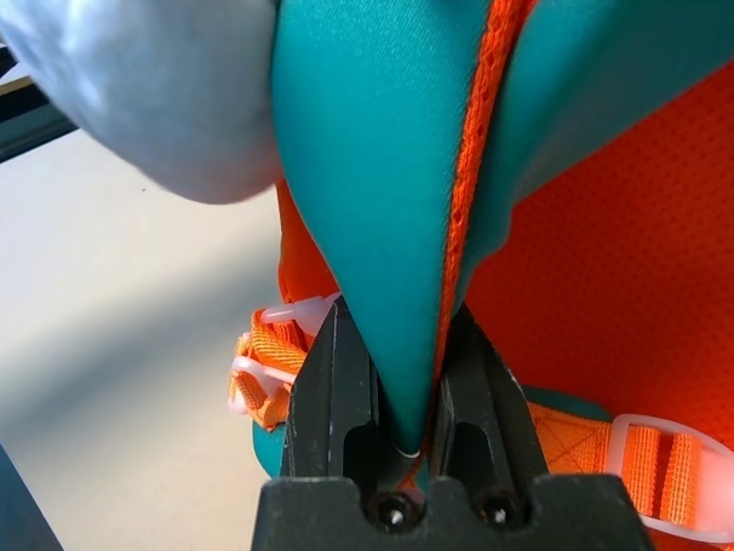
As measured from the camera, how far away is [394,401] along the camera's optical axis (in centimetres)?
9.4

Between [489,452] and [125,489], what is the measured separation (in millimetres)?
255

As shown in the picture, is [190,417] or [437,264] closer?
[437,264]

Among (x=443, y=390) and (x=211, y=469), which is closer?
(x=443, y=390)

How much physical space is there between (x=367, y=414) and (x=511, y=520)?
0.03 metres

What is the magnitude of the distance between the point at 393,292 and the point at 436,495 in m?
0.03

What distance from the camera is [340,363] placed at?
91 mm

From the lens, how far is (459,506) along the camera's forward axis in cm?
6.4

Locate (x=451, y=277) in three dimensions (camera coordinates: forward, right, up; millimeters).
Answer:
(79, 14, 0)

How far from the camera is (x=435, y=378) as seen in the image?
0.09 meters

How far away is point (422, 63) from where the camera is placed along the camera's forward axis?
6.5cm

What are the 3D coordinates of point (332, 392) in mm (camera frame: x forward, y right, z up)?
(85, -6, -21)

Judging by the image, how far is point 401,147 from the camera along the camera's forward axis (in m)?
0.07

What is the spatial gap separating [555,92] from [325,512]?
6.3cm

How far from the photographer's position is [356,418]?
3.14 inches

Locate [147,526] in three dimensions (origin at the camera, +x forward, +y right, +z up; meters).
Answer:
(0.241, -0.113, -0.129)

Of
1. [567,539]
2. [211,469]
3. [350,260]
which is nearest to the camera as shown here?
[567,539]

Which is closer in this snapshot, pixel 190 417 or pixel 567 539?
pixel 567 539

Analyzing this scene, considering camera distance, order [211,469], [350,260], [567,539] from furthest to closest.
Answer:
[211,469] > [350,260] > [567,539]

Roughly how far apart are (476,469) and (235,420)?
229 millimetres

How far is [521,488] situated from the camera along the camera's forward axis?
0.230 ft

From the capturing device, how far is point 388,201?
0.251 feet
